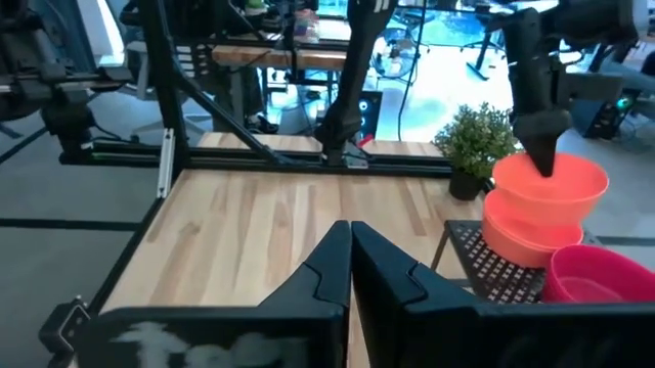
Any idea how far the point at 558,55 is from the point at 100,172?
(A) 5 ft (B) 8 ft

B

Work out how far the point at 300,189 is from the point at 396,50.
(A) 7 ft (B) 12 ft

B

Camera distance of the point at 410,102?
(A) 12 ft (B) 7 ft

A

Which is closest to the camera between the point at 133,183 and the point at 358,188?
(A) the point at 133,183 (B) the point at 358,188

B

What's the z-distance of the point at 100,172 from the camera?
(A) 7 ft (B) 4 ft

A

